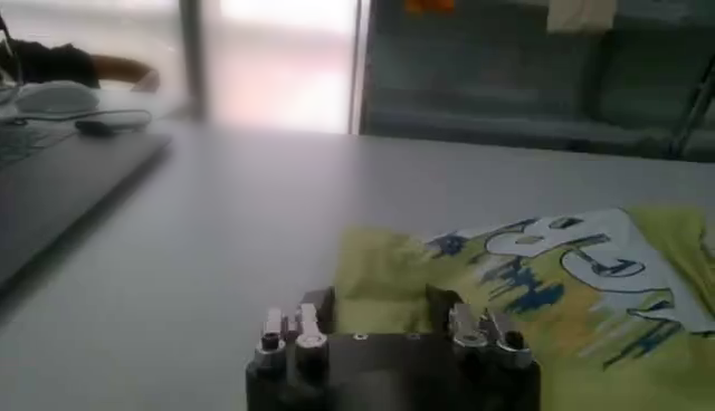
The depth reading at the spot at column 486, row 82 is 1.43 m.
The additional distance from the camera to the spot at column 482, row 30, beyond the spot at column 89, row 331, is 1.16 m.
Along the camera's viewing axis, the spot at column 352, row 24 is 1.51 m out.
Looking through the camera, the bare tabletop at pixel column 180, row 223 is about 0.29 m away.
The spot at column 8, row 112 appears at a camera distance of 0.52 m.
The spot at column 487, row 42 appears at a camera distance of 1.37 m.
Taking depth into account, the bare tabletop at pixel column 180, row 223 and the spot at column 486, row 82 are 1.40 m apart.
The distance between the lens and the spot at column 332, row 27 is 1.52 m.
